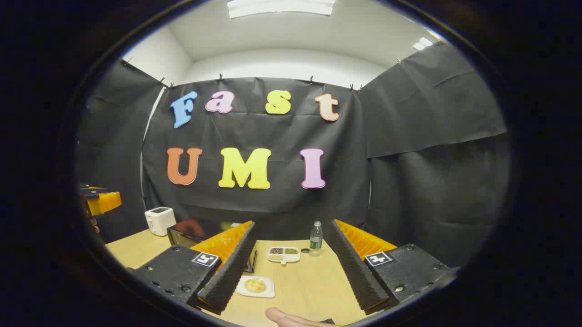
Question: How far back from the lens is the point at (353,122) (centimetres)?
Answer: 109.4 centimetres

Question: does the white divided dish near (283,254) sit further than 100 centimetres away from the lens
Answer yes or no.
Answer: No

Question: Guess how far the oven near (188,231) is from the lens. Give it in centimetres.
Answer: 39.8 centimetres

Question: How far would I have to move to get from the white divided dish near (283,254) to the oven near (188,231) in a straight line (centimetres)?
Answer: 45.2 centimetres

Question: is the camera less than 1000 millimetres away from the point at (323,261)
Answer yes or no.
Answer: Yes

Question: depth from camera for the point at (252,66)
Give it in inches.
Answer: 53.7 inches

